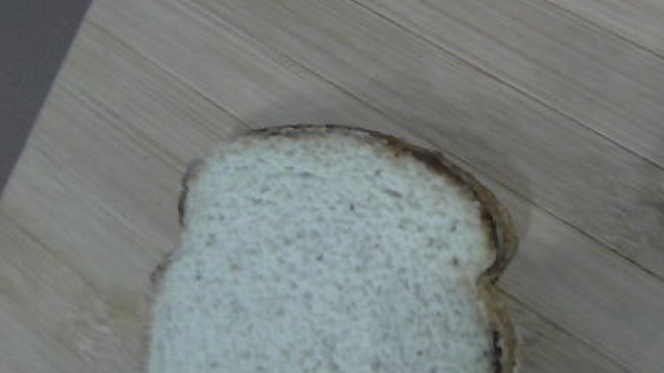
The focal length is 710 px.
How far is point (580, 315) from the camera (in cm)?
17.0
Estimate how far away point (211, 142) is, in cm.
20.7
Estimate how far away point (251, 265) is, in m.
0.17
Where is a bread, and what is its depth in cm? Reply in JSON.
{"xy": [332, 341], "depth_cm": 15.7}
